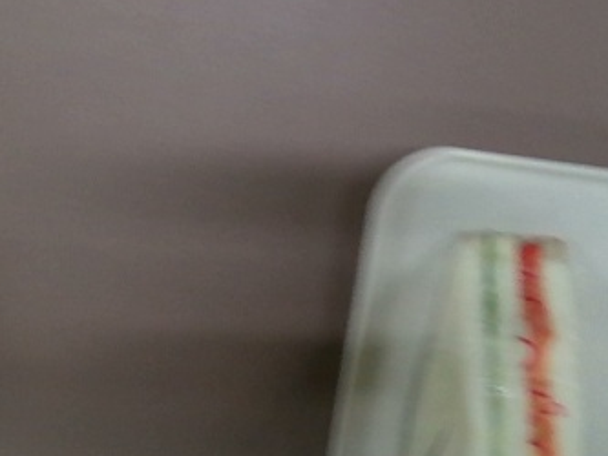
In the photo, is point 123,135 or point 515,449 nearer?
point 515,449

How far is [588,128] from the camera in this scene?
33.4 cm

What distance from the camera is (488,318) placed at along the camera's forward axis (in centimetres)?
32.1

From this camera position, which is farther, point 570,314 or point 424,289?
point 424,289

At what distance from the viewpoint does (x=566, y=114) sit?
33.3 cm

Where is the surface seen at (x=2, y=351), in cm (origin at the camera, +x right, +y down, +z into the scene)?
(-15.7, 6.4, 35.6)

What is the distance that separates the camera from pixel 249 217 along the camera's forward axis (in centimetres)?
34.3

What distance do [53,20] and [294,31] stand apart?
0.110 metres

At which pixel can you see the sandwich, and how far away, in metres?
(513, 402), 0.293 metres

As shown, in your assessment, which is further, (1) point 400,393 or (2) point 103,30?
(1) point 400,393

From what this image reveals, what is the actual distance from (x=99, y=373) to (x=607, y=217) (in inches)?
10.30

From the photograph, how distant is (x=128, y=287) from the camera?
13.76 inches

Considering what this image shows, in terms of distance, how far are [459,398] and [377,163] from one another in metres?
0.114

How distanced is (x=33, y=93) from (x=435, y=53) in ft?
0.610

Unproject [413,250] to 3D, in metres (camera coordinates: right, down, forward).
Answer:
(0.052, 0.011, 0.344)

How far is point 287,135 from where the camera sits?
33.5 centimetres

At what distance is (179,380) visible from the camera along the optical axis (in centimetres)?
36.0

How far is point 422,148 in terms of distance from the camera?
0.336m
